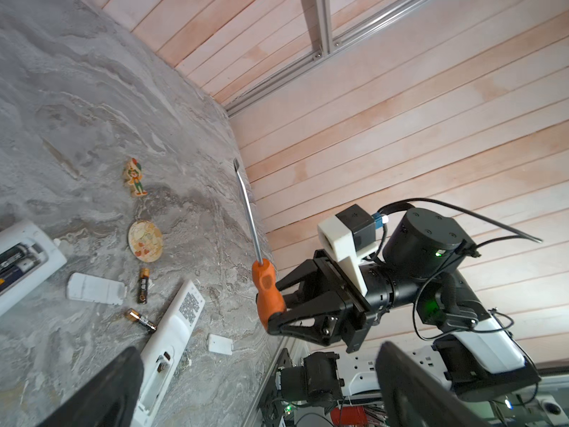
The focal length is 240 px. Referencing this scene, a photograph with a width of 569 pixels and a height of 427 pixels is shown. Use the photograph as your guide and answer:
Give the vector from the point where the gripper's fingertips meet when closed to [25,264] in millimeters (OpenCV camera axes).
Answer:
(-205, -14, 83)

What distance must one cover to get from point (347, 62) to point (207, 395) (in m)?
0.896

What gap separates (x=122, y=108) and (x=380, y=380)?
45.2cm

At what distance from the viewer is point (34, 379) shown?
0.557 feet

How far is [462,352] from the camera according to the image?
46.2 centimetres

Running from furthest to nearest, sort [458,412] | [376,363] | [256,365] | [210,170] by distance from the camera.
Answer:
[210,170] → [256,365] → [376,363] → [458,412]

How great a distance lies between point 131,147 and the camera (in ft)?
1.152

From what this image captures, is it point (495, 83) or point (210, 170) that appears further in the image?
point (495, 83)

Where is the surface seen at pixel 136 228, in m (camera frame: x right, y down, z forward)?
(-0.202, 0.019, 0.305)

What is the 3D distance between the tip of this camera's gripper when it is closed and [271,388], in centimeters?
51.5

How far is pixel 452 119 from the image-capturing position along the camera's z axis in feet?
2.473

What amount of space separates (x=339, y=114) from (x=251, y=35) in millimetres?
349

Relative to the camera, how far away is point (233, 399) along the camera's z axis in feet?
1.279

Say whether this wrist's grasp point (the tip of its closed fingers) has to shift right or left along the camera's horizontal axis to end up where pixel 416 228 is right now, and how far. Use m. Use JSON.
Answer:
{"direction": "right", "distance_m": 0.149}

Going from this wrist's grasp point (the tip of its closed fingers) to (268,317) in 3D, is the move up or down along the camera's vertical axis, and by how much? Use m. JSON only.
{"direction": "down", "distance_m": 0.048}

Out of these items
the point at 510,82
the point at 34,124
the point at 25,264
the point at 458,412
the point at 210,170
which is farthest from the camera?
the point at 510,82

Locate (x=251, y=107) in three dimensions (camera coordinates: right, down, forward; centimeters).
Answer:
(-12.7, -36.0, 87.9)

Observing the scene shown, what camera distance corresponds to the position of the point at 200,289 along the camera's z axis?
0.400 m

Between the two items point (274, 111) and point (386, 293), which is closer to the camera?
point (386, 293)

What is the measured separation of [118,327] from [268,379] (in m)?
0.378

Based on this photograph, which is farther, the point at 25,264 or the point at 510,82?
the point at 510,82

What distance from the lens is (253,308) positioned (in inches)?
21.84

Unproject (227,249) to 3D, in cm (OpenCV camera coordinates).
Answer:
(-13.2, 7.8, 52.8)

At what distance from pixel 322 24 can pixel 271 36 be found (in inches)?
5.36

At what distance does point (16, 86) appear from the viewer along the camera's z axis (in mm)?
225

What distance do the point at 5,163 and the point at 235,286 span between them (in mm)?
401

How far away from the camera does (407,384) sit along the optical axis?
0.078 meters
